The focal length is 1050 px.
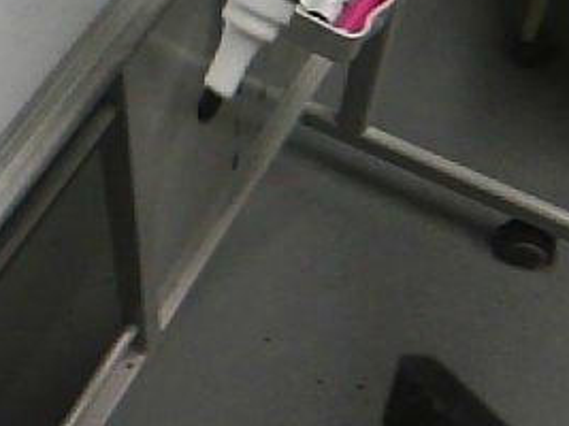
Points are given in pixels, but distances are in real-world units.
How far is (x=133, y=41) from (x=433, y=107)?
1078mm

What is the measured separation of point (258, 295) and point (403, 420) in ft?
3.81

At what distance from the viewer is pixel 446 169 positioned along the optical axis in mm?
1318

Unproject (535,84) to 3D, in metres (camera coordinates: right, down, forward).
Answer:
(0.334, -0.175, 1.451)

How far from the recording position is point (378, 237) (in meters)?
1.32

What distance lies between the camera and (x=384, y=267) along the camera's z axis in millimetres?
1299

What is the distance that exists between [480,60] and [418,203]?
24.8 centimetres

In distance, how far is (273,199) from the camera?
133.4 cm

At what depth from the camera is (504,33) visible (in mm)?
1490

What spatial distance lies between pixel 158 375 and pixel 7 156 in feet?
2.90

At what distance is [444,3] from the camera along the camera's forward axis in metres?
1.51

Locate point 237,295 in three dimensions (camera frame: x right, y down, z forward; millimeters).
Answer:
(-56, 97, 1262)

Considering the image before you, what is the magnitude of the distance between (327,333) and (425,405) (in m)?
1.15

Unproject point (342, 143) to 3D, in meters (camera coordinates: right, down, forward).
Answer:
(0.075, -0.091, 1.383)

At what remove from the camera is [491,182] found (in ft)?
4.30

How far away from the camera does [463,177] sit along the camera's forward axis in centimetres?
131.4

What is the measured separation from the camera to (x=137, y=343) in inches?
28.91
